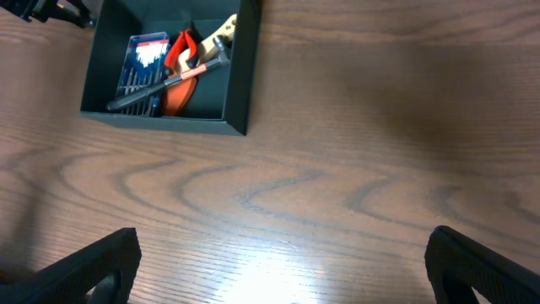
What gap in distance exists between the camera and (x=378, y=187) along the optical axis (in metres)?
0.329

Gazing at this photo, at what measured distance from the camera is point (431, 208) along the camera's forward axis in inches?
12.39

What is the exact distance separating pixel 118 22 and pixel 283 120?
0.275 metres

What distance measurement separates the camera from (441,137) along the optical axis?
32.6 centimetres

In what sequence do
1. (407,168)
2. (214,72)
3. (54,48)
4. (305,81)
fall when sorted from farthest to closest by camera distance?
(54,48)
(214,72)
(305,81)
(407,168)

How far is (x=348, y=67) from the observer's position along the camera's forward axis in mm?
363

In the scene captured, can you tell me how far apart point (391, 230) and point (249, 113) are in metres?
0.231

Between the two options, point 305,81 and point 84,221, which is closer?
point 305,81

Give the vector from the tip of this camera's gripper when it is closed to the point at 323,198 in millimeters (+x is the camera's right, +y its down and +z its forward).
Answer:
(69, 24, 244)

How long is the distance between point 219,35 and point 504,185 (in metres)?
0.390

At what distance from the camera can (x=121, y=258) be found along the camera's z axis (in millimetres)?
82

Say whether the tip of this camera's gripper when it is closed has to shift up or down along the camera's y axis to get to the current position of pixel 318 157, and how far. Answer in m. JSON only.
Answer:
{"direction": "up", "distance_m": 0.026}

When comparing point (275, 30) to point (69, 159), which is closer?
point (275, 30)

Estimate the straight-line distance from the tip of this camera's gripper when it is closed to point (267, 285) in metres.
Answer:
0.271

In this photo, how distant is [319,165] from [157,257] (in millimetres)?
248

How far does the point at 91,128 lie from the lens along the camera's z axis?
421 millimetres

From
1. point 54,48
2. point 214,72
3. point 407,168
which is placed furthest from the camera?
point 54,48

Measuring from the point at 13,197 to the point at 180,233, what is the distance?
0.292 metres

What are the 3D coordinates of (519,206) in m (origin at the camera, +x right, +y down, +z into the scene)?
(0.278, 0.061, 0.299)

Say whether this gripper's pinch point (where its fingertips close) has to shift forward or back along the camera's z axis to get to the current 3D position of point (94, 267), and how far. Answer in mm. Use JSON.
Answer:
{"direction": "back", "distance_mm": 24}

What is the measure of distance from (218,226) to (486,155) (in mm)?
333

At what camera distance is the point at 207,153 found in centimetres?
37.7

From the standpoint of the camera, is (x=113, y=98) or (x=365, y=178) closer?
(x=365, y=178)

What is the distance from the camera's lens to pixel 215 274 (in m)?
0.347

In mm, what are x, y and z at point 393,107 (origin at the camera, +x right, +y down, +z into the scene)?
(158, -54, 343)

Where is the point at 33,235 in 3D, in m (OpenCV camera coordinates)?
(-0.352, 0.127, 0.408)

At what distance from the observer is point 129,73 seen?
0.400 metres
